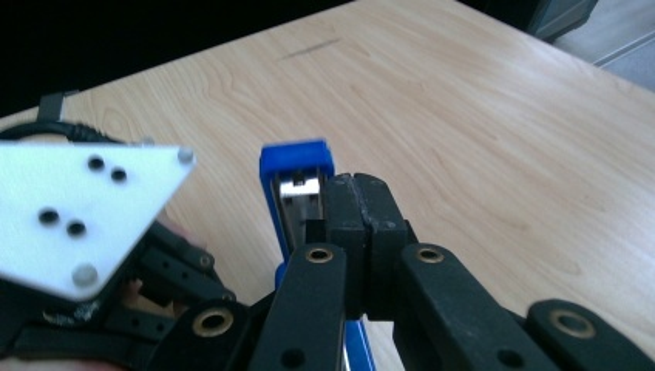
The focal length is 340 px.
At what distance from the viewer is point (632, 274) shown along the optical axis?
0.225 m

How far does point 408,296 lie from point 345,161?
23.0 centimetres

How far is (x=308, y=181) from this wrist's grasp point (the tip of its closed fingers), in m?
0.020

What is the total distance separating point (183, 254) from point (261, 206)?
0.101 metres

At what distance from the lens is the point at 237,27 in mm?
599

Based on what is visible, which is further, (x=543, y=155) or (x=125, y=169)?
(x=543, y=155)

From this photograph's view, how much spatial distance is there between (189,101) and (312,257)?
1.068 ft

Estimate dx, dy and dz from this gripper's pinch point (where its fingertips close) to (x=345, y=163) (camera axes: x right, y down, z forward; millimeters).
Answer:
(7, -26, 179)

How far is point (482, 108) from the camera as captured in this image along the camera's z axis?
333mm

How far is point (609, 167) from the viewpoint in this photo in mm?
283

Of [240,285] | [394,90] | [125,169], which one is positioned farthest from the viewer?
[394,90]

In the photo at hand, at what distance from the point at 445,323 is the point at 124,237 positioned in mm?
90

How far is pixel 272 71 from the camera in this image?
377 mm

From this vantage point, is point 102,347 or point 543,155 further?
point 543,155

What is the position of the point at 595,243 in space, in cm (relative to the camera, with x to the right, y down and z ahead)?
(19.3, 4.2, 23.9)

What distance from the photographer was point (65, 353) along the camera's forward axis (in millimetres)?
120

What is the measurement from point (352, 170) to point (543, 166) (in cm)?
16.3

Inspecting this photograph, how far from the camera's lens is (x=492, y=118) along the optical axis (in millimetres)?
324

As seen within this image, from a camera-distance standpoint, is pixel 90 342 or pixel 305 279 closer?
pixel 305 279

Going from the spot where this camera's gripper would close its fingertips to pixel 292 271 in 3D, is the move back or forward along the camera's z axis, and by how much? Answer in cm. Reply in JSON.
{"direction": "back", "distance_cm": 4.7}

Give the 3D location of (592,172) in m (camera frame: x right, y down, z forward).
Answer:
(0.224, -0.011, 0.281)

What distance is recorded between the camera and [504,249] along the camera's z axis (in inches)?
9.35

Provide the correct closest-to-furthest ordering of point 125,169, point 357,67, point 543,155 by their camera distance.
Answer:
point 125,169 < point 543,155 < point 357,67

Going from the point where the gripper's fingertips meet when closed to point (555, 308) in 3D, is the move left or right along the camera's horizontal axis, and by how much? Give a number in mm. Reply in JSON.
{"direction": "right", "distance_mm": 30}

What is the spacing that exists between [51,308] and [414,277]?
5.15 inches

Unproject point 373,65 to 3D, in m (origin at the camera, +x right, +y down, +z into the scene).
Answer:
(0.053, -0.136, 0.382)

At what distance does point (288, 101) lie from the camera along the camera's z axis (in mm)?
345
